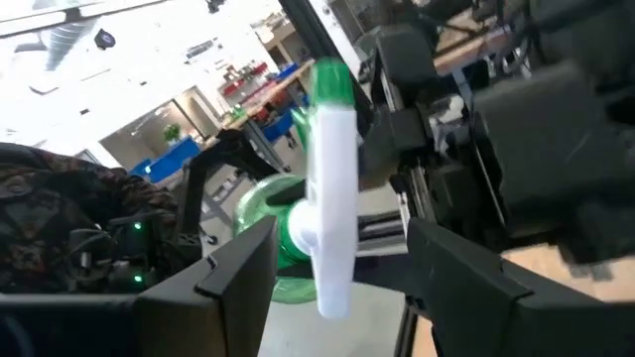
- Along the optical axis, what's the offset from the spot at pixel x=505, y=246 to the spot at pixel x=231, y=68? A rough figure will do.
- 5.1 m.
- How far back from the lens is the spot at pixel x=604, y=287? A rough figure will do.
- 0.4 m.
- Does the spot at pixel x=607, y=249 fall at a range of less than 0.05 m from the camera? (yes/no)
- No.
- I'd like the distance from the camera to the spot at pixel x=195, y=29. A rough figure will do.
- 4.9 m.
